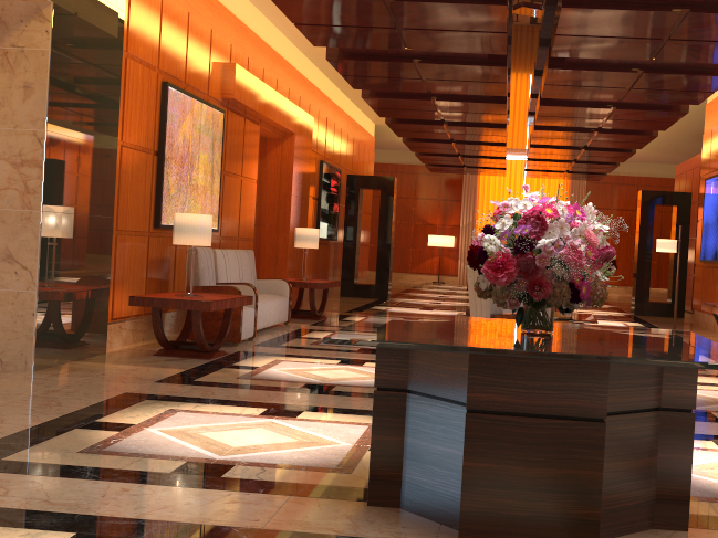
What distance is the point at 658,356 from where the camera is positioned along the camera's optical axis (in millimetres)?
3497

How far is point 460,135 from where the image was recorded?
18.6 m

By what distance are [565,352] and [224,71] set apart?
357 inches

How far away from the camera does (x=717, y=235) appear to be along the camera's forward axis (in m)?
15.4

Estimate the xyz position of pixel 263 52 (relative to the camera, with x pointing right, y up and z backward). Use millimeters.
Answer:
(-1311, 3006, -13683)

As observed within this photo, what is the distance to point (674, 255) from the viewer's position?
19.0m

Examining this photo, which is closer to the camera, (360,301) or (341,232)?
(360,301)

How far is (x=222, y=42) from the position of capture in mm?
11707

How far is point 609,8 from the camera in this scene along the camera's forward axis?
846 centimetres

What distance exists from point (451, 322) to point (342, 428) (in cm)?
146

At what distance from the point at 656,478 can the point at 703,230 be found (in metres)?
13.6

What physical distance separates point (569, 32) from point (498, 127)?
775 centimetres

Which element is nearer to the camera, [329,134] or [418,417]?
[418,417]

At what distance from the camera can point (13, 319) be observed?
7.46 metres

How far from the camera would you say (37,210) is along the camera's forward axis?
7.42 m

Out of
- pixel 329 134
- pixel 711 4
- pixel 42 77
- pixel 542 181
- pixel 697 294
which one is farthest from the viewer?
pixel 542 181

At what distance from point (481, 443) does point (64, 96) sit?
523 centimetres

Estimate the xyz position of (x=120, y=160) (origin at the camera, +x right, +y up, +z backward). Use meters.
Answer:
(-2.14, 0.97, -8.96)

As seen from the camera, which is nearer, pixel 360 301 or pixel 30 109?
pixel 30 109

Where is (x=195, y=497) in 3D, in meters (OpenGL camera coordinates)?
(-0.67, -0.95, -4.12)

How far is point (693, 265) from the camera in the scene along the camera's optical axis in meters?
21.0

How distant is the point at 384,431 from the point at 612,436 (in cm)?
94

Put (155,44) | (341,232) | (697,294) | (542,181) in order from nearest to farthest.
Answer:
1. (155,44)
2. (697,294)
3. (341,232)
4. (542,181)
